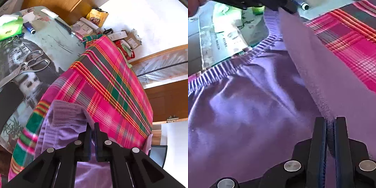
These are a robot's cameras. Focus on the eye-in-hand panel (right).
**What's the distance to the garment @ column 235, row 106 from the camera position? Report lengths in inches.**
Somewhere near 10.5 in.

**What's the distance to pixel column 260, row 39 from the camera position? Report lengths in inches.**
Somewhere near 23.5 in.

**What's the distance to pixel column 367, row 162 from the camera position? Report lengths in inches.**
Somewhere near 3.1 in.

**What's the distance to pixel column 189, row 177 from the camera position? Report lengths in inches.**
Somewhere near 8.4 in.

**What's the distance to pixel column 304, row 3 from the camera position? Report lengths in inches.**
Somewhere near 26.8 in.

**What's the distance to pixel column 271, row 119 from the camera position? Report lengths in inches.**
Somewhere near 9.6 in.

